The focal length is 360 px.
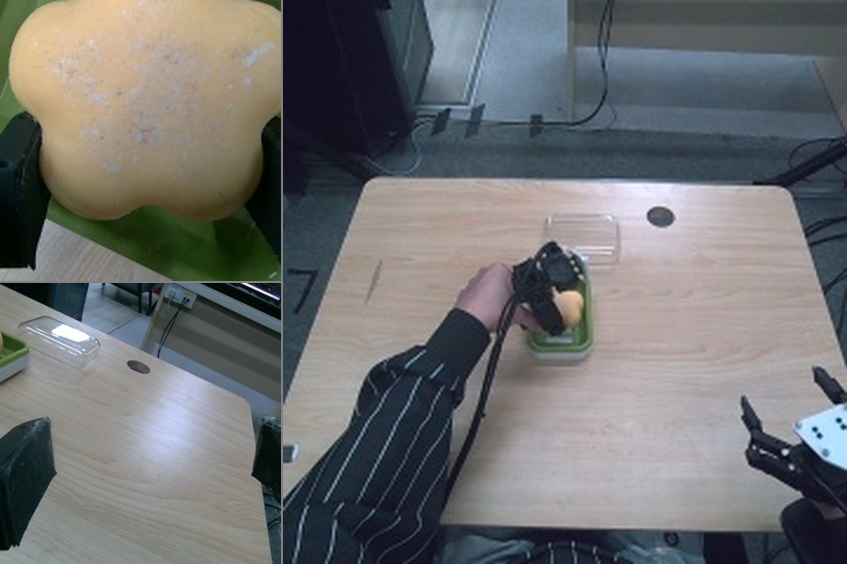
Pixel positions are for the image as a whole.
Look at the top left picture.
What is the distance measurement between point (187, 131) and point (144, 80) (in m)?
0.012

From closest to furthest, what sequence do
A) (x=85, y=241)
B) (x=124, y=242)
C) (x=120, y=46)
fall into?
(x=120, y=46), (x=124, y=242), (x=85, y=241)

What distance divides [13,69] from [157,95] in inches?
1.10

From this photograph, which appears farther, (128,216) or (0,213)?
(128,216)

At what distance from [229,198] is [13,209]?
0.137 ft

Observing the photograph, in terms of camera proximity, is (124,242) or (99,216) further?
(124,242)

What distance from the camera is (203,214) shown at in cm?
7.3

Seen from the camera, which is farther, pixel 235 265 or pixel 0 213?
pixel 235 265

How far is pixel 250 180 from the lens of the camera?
0.074 m

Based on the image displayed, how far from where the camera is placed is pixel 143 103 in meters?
0.064

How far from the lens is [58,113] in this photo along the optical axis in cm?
6.4

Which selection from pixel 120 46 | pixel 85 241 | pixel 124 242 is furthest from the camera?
pixel 85 241

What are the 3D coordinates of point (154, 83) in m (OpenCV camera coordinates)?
(0.002, -0.010, 0.063)

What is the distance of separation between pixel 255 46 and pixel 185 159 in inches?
0.94

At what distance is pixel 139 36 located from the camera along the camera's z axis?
2.44 inches

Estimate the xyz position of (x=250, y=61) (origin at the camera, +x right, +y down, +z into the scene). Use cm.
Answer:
(2.0, -1.4, 6.5)

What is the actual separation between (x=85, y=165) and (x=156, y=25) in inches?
1.11

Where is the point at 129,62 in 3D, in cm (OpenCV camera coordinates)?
(-0.2, -1.4, 6.2)

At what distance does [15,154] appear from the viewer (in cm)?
6.8

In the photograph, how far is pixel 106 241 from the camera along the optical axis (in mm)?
105

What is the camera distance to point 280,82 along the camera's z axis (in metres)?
0.067

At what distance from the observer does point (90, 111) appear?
6.3 cm
